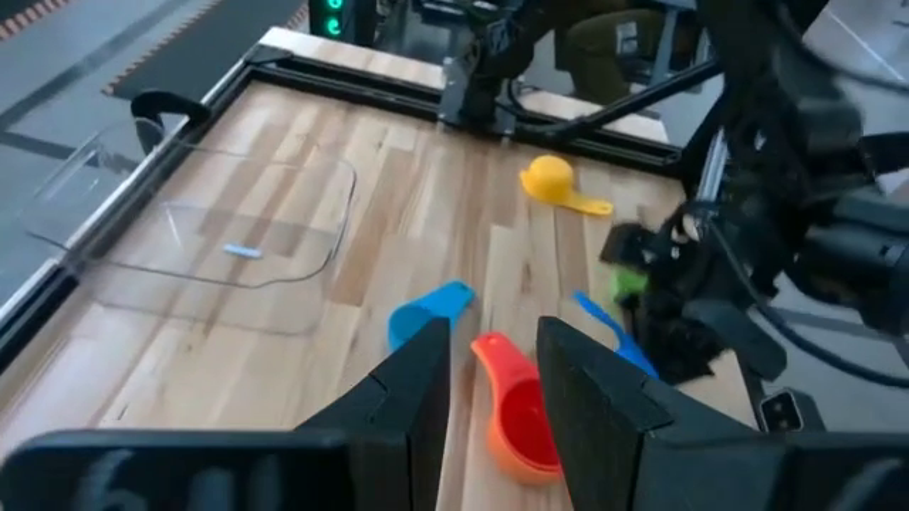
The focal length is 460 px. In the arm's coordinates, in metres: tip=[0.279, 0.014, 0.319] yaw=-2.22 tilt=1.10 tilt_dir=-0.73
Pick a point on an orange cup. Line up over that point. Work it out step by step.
Orange cup: pixel (519, 433)
Going straight down, the gripper lands: below the image
Gap right in the image ≈ 0.096 m
Gap up in the image ≈ 0.105 m
Image right, in the arm's axes = (cos(yaw), sin(yaw)) = (cos(-2.22), sin(-2.22)) = (-0.605, -0.797)
Image up, in the arm's axes = (-sin(yaw), cos(yaw)) = (0.797, -0.605)
Move = gap right * image right + gap up * image up = 0.096 * (-0.605, -0.797) + 0.105 * (0.797, -0.605) = (0.026, -0.140) m
Target = tip + move = (0.279, 0.014) + (0.026, -0.140) = (0.305, -0.126) m
Distance to move = sqrt(0.026^2 + (-0.140)^2) = 0.142 m
Lined up before moving (within 0.02 m)? 0.142 >= 0.02, so no
